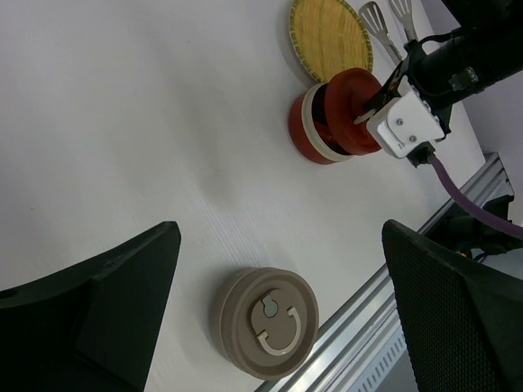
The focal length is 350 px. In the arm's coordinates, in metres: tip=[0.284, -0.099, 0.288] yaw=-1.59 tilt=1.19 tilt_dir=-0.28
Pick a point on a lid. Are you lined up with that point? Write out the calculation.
Lid: at (265, 323)
Where the gripper would land if lowered straight down: (144, 254)
Error right in the picture ≈ 0.117 m
Error up in the picture ≈ -0.072 m
Picture right, in the arm's axes = (cos(yaw), sin(yaw)) = (cos(-1.59), sin(-1.59)) = (-0.019, -1.000)
Picture up, in the arm's axes = (-sin(yaw), cos(yaw)) = (1.000, -0.019)
Move = error right · picture right + error up · picture up = 0.117 · (-0.019, -1.000) + (-0.072) · (1.000, -0.019) = (-0.074, -0.116) m
Goal = tip + move = (0.284, -0.099) + (-0.074, -0.116) = (0.210, -0.215) m
Distance to move = √((-0.074)² + (-0.116)²) = 0.138 m
Lined up (within 0.02 m)? 0.138 ≥ 0.02, so no
